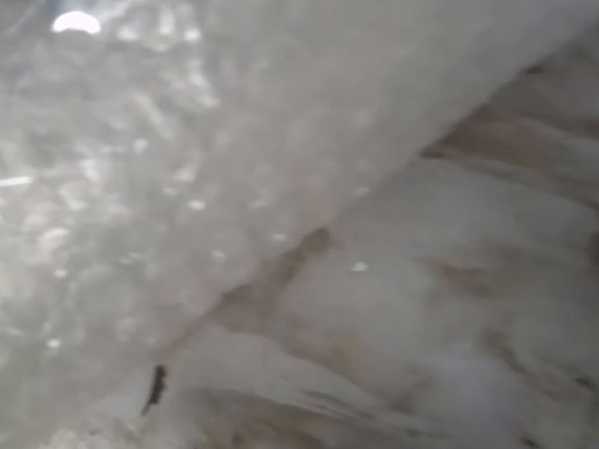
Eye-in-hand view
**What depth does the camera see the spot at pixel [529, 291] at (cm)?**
13.9

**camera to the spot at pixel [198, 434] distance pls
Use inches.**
4.8

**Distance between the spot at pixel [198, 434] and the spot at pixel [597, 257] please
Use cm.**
10.9

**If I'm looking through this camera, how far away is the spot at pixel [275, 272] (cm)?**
12.9

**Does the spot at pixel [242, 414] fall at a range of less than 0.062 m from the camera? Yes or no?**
no

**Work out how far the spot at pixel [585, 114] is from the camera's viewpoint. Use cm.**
14.6

